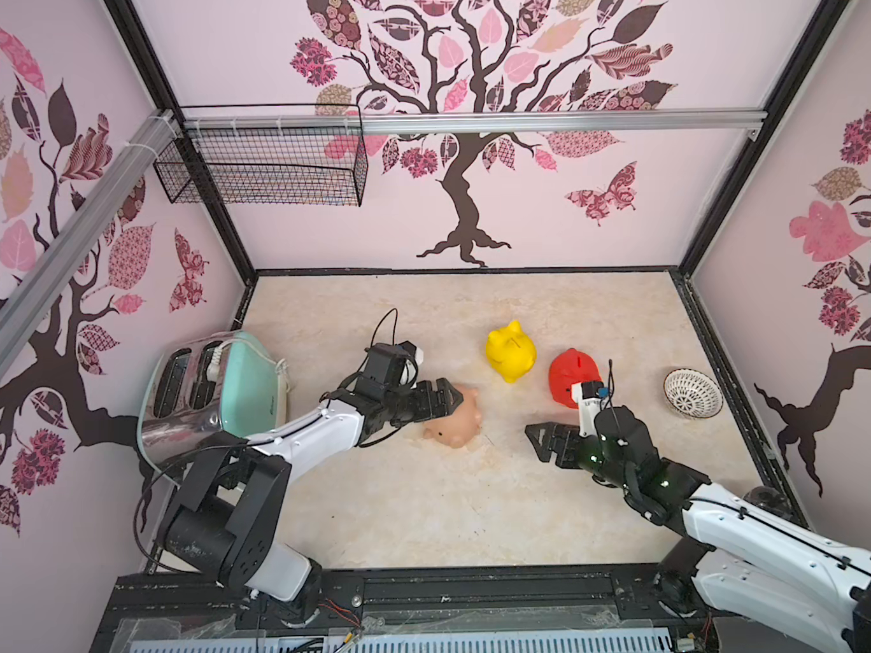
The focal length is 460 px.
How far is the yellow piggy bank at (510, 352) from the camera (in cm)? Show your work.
Physical span ≈ 11.9 cm
Edges: (494, 328), (526, 375)
Apparent span = sqrt((526 - 494)^2 + (375 - 328)^2) = 57 px
Depth = focal length * physical span / apparent span = 460 * 11.9 / 57 = 96.0 cm
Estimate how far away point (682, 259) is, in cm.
125.8
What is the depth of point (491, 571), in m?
0.783
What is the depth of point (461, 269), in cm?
127.5
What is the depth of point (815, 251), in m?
0.853
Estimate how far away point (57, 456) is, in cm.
66.7
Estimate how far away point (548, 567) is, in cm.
78.4
